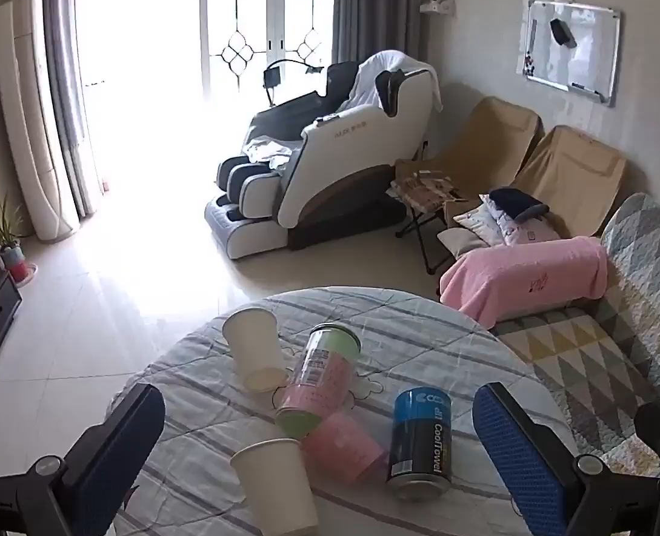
- depth at the point at (506, 166) (m): 1.70
- depth at the point at (523, 493) (m): 0.07
- depth at the point at (148, 484) (m): 0.31
- depth at the point at (320, 52) (m): 2.47
